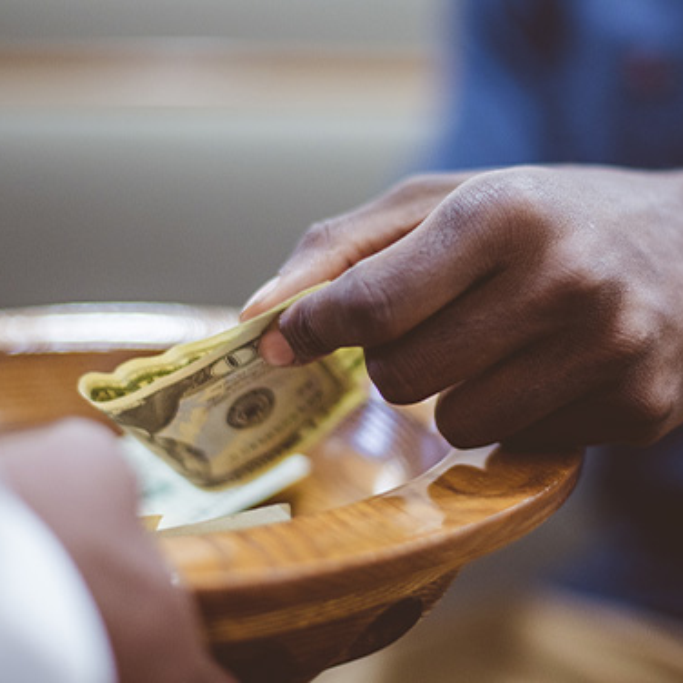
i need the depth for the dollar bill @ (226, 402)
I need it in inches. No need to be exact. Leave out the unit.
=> 16
